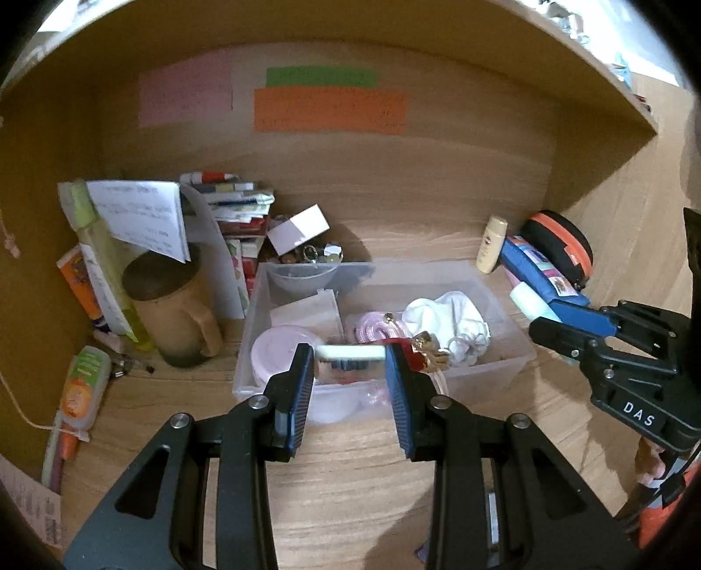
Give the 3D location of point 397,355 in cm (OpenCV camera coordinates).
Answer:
(1.9, 2.9, 10.6)

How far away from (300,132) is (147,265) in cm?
24.2

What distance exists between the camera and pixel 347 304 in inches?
13.30

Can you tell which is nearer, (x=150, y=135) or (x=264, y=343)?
(x=264, y=343)

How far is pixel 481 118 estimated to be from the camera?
12.54 inches

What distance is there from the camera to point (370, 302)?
338 mm

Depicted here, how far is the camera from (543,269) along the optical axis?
33.8 centimetres

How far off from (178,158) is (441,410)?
0.398 metres

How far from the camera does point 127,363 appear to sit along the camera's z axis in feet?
0.742

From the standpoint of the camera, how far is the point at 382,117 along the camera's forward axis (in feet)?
1.011

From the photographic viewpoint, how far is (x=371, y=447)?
202mm

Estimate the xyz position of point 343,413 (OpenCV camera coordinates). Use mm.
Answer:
(-6, 106, 204)

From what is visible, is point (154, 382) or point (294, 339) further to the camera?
point (154, 382)

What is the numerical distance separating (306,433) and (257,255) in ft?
0.627

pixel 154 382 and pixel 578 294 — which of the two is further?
pixel 578 294

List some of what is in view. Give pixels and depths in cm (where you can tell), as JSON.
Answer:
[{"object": "clear plastic container", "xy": [495, 372]}, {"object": "orange tube", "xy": [69, 444]}, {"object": "bottle", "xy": [528, 300], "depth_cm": 14.9}, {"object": "white mahjong tile", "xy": [345, 352], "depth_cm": 12.0}, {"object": "brown mug", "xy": [175, 316], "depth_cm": 20.4}, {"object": "white box", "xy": [297, 230], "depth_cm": 31.0}]

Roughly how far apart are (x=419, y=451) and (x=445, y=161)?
39.3 cm

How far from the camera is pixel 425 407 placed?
7.5 centimetres
